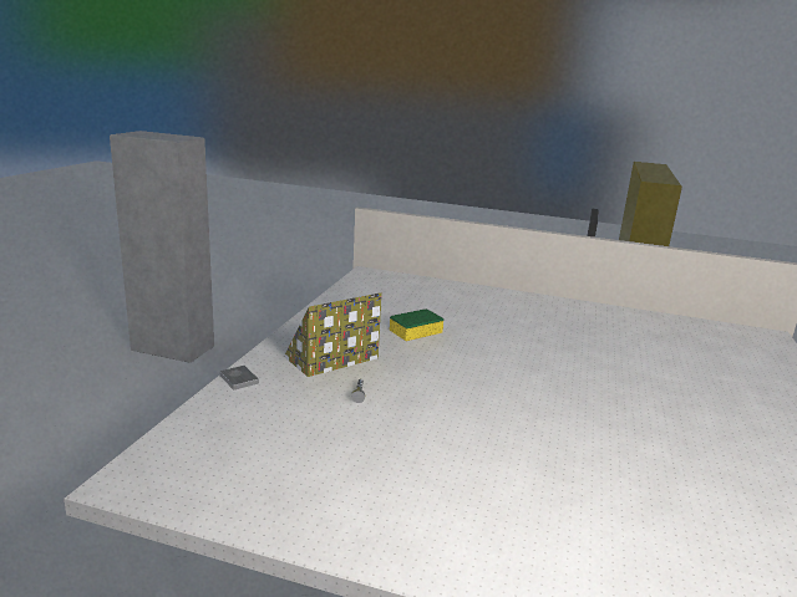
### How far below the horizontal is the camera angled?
21 deg

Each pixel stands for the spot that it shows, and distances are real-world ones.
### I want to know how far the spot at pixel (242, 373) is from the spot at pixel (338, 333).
0.186 m

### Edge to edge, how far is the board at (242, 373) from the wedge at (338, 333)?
0.086 m

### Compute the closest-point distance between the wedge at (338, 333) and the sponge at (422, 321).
0.096 m

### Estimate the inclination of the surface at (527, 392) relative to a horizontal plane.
0 deg

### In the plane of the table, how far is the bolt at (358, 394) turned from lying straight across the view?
89 deg

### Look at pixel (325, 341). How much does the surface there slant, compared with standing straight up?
0 deg

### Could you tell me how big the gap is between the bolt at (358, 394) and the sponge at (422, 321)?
0.222 m

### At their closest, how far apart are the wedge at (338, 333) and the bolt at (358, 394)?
0.077 m

